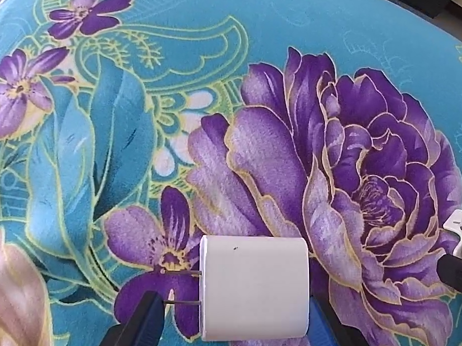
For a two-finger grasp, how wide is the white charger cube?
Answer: Roughly 4.2 cm
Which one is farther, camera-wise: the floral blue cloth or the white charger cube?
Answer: The floral blue cloth
